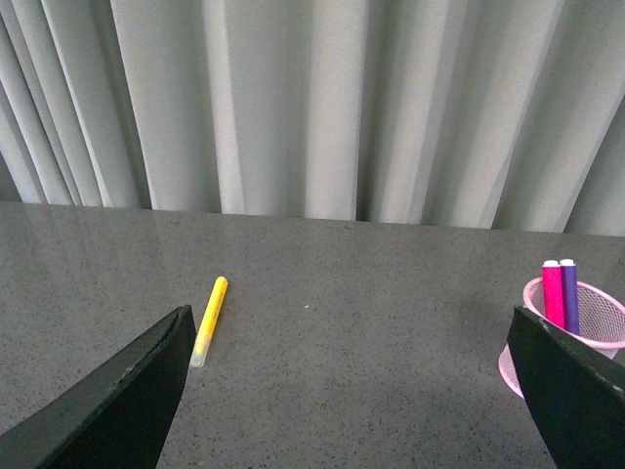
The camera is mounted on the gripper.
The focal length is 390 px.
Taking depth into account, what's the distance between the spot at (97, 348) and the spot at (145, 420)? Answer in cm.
39.6
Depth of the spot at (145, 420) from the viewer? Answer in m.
0.077
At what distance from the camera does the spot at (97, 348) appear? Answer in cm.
41.2
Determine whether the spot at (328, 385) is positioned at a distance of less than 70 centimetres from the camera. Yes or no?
Yes.
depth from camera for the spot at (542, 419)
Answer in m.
0.087
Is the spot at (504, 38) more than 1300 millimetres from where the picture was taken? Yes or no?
No.
